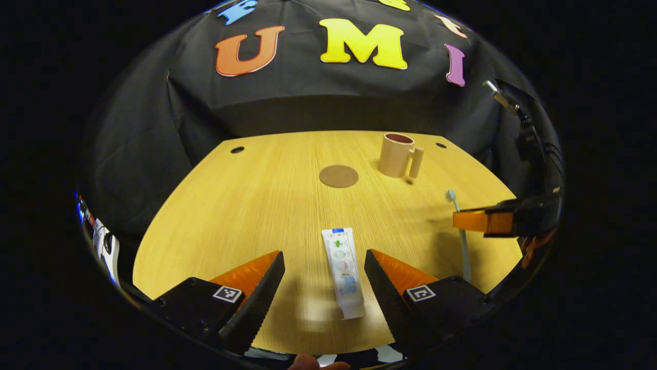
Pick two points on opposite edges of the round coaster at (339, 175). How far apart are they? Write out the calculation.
Actual size ≈ 8.8 cm
Opposite edges: (319, 176), (358, 176)
Apparent size = 358 - 319 = 39 px
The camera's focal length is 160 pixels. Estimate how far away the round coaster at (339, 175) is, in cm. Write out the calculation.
Distance from the camera = focal length × actual size / apparent size = 160 × 8.8 / 39 = 36.1 cm
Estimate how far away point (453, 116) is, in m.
0.541
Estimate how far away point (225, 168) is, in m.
0.405
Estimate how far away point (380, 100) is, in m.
0.542
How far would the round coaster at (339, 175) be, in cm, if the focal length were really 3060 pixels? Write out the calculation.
Distance from the camera = focal length × actual size / apparent size = 3060 × 8.8 / 39 = 690.5 cm
